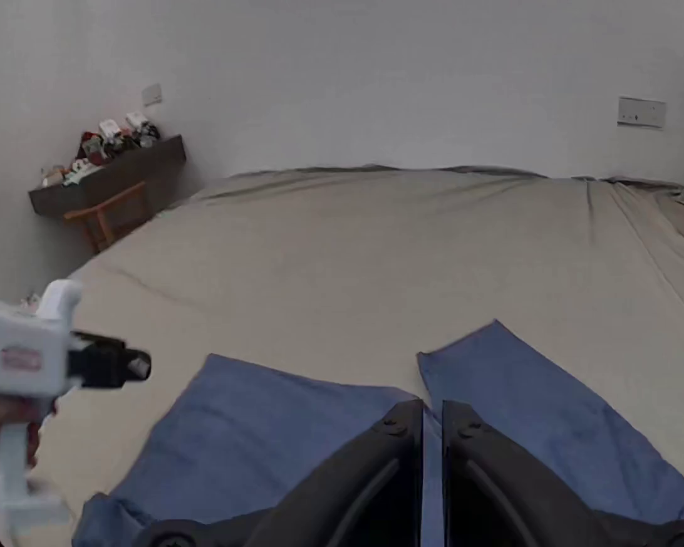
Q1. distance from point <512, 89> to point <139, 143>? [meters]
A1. 1.719

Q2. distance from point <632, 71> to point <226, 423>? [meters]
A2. 1.400

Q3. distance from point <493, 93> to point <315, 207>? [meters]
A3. 0.704

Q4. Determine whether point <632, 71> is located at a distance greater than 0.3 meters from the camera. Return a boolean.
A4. True

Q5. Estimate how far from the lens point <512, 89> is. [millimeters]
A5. 977

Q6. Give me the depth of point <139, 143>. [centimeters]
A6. 159.3

